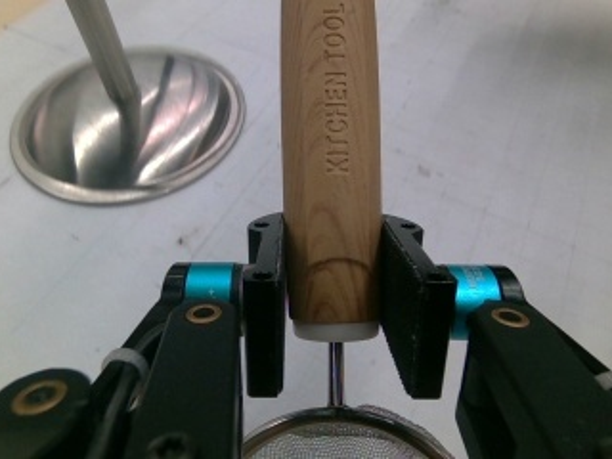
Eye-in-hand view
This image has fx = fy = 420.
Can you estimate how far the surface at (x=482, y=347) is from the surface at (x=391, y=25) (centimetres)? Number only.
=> 33.5
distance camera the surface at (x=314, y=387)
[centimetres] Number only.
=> 17.9
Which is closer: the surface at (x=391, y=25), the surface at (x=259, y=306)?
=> surface at (x=259, y=306)
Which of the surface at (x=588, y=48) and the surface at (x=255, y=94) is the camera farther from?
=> surface at (x=588, y=48)
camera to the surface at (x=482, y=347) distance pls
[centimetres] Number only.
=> 6.3
